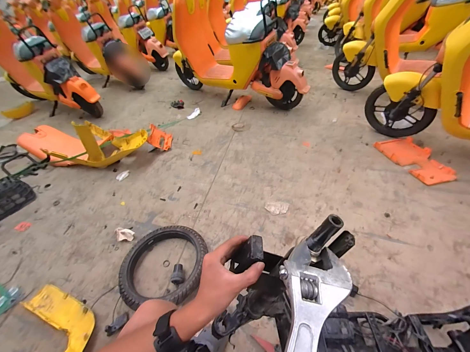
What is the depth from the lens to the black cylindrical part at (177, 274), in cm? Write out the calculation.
Edges: (177, 263), (177, 285)
Actual span across the view ≈ 8.8 cm
Span in pixels = 285 − 263 = 22 px
Focal length ≈ 220 px
Distance = focal length × actual span / span in pixels = 220 × 8.8 / 22 = 88.0 cm
